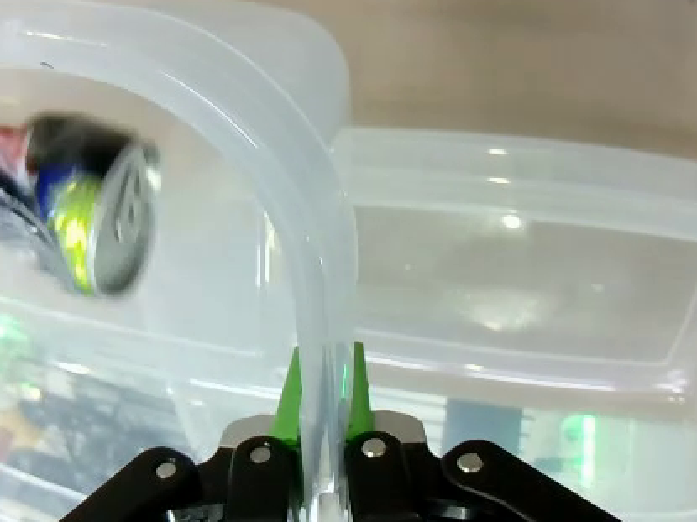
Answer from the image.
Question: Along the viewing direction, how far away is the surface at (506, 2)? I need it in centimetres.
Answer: Around 25.0 cm.

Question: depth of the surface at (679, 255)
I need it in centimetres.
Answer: Close to 30.2 cm.

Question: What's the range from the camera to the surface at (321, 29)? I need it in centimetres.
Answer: Somewhere near 27.6 cm.

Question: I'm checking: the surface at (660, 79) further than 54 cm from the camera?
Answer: no

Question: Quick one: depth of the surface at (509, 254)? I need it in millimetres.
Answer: It's roughly 327 mm from the lens.

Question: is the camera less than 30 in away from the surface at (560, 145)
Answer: yes

